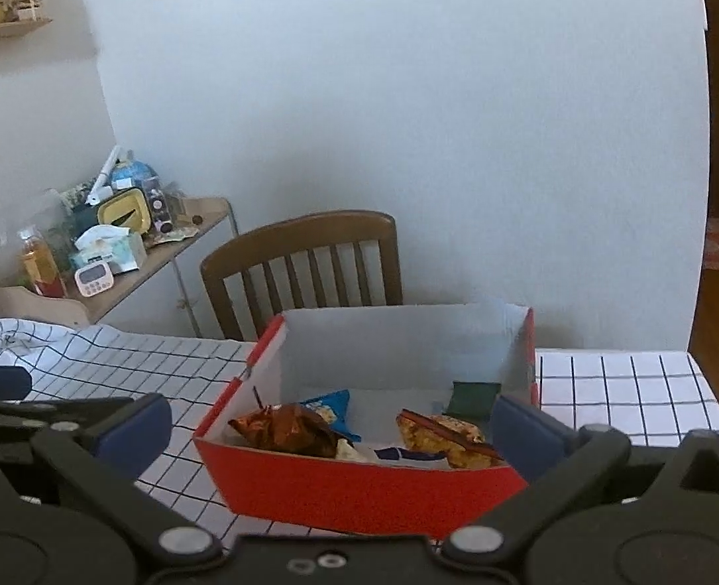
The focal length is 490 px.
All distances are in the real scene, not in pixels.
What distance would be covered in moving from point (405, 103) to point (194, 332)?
30.06 inches

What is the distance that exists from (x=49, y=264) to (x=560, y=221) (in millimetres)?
1190

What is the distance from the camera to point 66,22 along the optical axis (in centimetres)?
108.4

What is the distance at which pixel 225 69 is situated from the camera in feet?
3.844

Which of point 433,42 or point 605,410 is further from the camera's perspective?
point 433,42

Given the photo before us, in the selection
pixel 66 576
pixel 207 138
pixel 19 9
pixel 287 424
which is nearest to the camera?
pixel 66 576

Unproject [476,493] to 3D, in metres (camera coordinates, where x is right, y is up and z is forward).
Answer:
(0.086, -0.144, 0.329)

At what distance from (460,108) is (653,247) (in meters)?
0.620

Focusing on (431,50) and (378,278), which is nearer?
(431,50)

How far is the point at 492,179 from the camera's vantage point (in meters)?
1.158

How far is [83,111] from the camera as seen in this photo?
1198mm

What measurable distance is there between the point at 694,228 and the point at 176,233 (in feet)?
4.441

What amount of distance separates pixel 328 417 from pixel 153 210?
3.247 ft

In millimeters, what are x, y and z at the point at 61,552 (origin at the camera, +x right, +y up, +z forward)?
(-37, -33, 47)

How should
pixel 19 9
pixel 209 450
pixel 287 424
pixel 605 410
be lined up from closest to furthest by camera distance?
1. pixel 209 450
2. pixel 287 424
3. pixel 605 410
4. pixel 19 9

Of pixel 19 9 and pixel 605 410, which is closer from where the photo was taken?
pixel 605 410

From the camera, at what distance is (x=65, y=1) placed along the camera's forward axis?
1062 millimetres

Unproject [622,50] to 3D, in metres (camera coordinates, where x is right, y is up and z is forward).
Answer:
(0.611, 0.548, 0.915)

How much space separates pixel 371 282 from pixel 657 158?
0.790m

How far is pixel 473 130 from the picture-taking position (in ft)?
3.643

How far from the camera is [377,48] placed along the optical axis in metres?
1.065

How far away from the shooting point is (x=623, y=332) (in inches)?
49.59

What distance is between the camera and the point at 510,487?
12.61 inches
